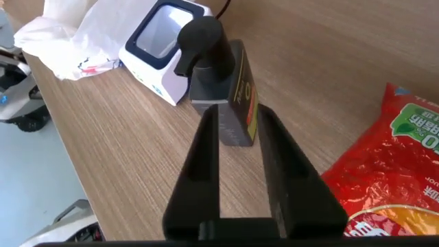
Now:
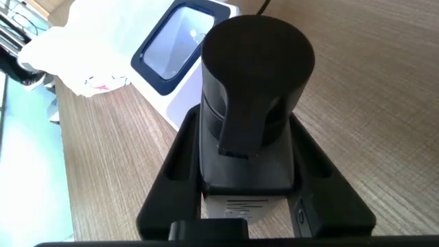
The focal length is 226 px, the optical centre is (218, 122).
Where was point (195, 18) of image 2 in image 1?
[176, 14]
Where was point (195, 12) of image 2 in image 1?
[177, 10]
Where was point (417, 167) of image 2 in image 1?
[319, 107]
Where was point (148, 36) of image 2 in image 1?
[138, 26]
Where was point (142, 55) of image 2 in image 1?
[135, 41]
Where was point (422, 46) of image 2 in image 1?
[324, 37]
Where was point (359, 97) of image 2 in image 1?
[289, 69]
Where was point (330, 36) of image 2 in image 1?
[272, 29]
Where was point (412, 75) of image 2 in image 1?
[319, 54]
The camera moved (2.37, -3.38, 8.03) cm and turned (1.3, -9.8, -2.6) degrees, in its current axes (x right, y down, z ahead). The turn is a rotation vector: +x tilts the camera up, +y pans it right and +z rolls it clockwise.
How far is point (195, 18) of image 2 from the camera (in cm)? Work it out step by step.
Same point in image 1: (176, 14)
Lens distortion: small
With the camera's turn undone = (176, 14) rotated by (-1.3, 9.8, 2.6) degrees = (220, 21)
Parallax in x = 220 - 195 = 25 px
Pixels from centre = 220 - 218 = 2 px
Depth = (focal length × move right - pixels from centre × move ahead) / parallax = (226 × 2.37 - 2 × 8.03) / 25 = (535.62 - 16.06) / 25 = 519.56 / 25 = 20.8 cm
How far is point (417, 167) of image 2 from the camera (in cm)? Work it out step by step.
Same point in image 1: (319, 107)
Lens distortion: small
With the camera's turn undone = (319, 107) rotated by (-1.3, 9.8, 2.6) degrees = (370, 117)
Parallax in y = 117 - 167 = -50 px
Pixels from centre = 117 - 122 = -5 px
Depth = (focal length × move down - pixels from centre × move ahead) / parallax = (226 × (-3.38) - (-5) × 8.03) / (-50) = (-763.88 - (-40.15)) / (-50) = -723.73 / (-50) = 14.5 cm
